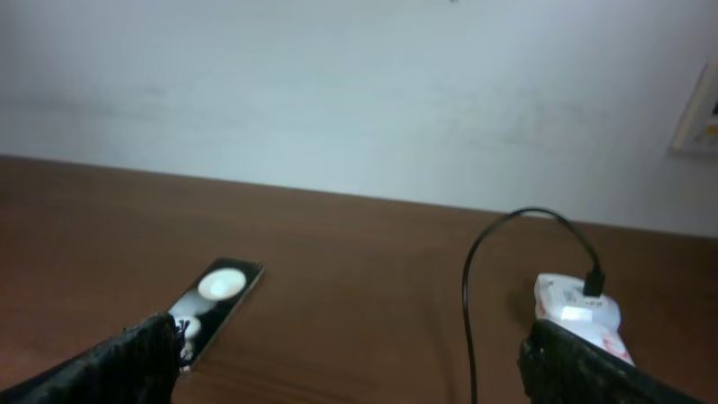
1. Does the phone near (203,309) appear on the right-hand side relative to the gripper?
No.
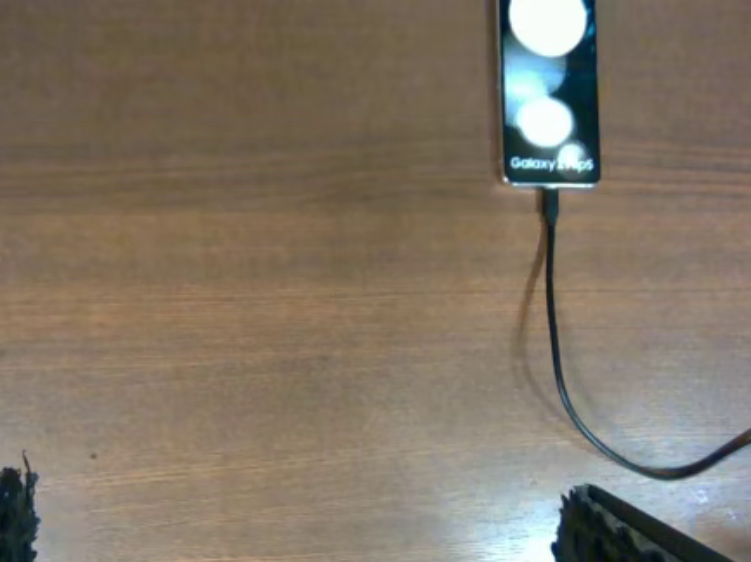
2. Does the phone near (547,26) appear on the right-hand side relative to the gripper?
Yes.
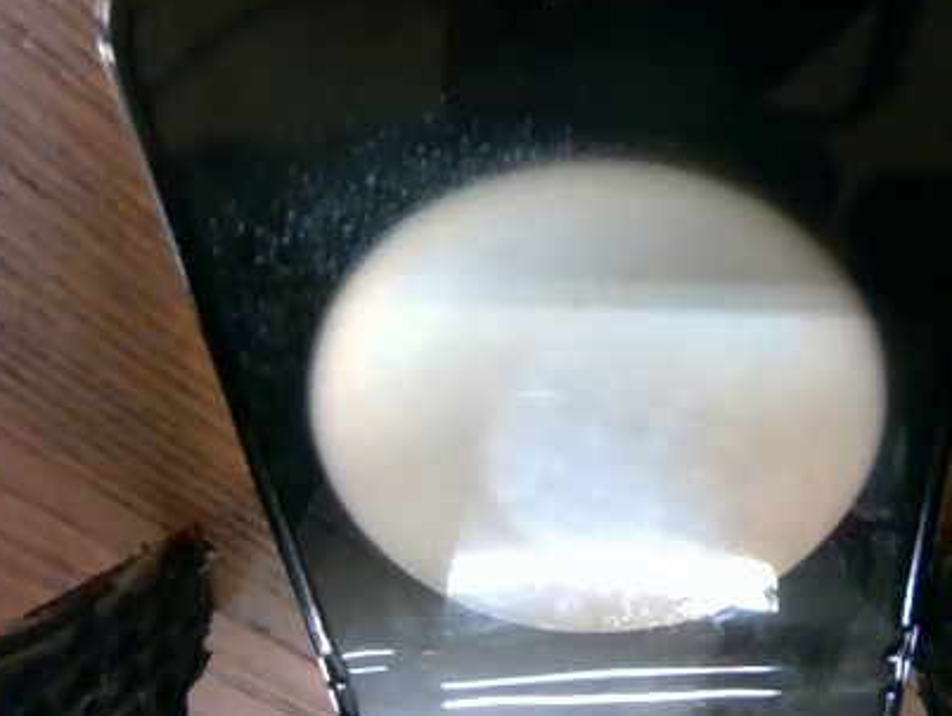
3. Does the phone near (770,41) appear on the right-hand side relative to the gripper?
Yes.
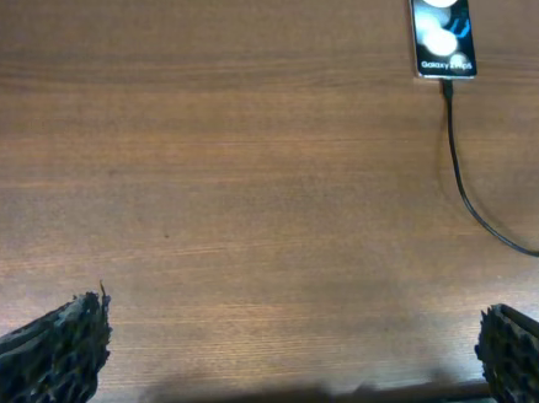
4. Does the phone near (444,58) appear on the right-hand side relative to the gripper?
Yes.
